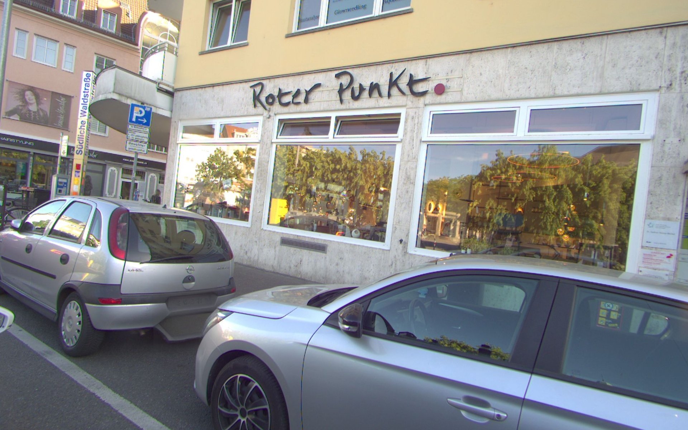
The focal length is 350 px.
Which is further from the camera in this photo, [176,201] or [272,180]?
[176,201]

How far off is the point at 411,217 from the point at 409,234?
0.99 ft

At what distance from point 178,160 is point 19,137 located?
18.6 m

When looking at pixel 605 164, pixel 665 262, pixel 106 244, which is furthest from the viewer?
pixel 605 164

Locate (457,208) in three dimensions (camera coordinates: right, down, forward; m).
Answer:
(3.58, -0.49, 11.33)

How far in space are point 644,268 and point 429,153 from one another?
3.63 meters

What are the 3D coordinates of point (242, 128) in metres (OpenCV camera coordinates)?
(-3.57, -3.18, 12.21)

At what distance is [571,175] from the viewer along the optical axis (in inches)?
483

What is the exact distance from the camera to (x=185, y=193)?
1032 cm

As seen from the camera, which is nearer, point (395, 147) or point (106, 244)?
point (106, 244)

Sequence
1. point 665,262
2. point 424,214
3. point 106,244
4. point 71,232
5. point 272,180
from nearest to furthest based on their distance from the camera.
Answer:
point 106,244, point 71,232, point 665,262, point 424,214, point 272,180

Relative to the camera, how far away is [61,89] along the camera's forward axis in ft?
72.5

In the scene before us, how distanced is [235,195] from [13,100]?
69.5 feet

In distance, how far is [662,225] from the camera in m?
4.67

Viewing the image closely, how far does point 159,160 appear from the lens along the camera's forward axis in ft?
83.8

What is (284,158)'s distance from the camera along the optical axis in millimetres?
8577

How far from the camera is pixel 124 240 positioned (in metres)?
3.28

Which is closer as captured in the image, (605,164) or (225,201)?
(225,201)

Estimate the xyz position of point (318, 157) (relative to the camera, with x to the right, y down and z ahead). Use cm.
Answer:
(-124, -296, 1609)

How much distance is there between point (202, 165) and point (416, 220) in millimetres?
7416

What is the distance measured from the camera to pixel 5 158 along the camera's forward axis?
68.8 ft

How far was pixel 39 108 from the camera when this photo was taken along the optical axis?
2154 cm

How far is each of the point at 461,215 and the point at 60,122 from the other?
2492 centimetres
